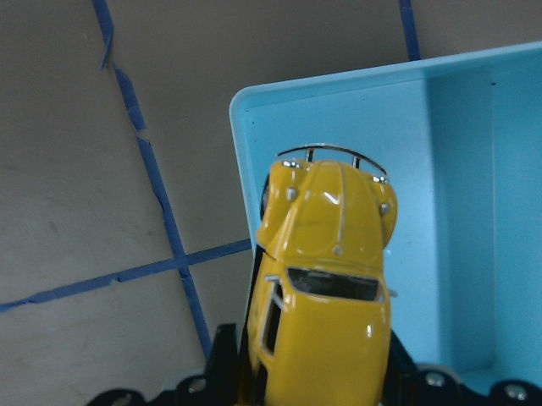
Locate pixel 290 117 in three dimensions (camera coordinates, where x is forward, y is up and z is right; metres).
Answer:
(0.326, 0.069, 0.012)

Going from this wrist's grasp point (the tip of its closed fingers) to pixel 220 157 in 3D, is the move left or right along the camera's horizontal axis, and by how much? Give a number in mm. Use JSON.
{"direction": "left", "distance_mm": 57}

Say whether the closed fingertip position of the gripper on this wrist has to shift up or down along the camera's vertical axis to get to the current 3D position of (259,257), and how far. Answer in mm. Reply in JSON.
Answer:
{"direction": "up", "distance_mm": 39}

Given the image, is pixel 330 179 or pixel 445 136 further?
pixel 445 136

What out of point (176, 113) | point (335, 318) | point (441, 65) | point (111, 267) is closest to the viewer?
point (335, 318)

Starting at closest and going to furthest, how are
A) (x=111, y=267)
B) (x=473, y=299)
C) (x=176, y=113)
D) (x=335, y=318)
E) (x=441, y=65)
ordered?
(x=335, y=318)
(x=441, y=65)
(x=176, y=113)
(x=111, y=267)
(x=473, y=299)

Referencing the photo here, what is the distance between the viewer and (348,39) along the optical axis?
319 mm

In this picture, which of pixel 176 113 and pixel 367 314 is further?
pixel 176 113

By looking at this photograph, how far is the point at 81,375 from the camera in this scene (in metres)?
0.362

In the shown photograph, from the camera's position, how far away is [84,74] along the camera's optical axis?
30.3 centimetres

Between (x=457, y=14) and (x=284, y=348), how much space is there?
1.070ft

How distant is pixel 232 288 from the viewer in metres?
0.358

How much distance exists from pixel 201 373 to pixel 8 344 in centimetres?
32.3

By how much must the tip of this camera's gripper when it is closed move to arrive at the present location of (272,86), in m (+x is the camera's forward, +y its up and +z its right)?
(0.064, 0.125, -0.013)

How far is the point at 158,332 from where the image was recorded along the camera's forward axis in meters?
0.360

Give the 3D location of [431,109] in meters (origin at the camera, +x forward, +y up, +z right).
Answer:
(0.337, 0.078, 0.134)

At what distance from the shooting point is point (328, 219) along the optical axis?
0.128 m

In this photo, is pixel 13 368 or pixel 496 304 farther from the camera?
pixel 496 304

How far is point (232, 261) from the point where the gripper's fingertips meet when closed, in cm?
19.9

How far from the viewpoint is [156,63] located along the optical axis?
1.008 ft

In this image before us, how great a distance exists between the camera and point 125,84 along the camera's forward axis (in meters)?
0.308

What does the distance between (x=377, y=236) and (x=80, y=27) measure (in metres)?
0.285

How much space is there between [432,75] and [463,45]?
52 millimetres

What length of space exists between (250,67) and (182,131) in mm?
76

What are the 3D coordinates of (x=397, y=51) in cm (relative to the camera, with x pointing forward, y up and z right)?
(32.5, 12.4, 10.1)

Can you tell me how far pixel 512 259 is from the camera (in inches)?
13.91

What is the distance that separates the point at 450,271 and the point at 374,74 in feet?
0.744
